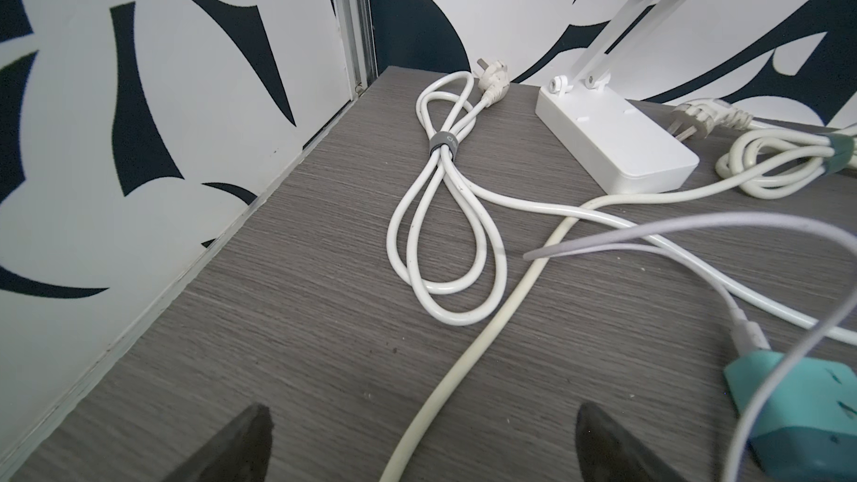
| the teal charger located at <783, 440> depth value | 0.126 m |
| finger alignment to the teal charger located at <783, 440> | right 0.148 m, down 0.035 m |
